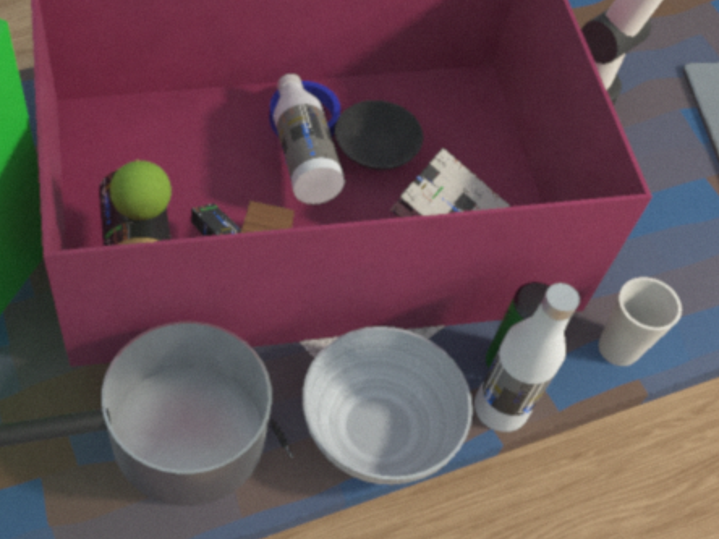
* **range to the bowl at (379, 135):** 1.36 metres
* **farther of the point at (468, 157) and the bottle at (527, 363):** the point at (468, 157)
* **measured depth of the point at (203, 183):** 1.28 metres
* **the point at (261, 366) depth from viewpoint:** 1.05 metres
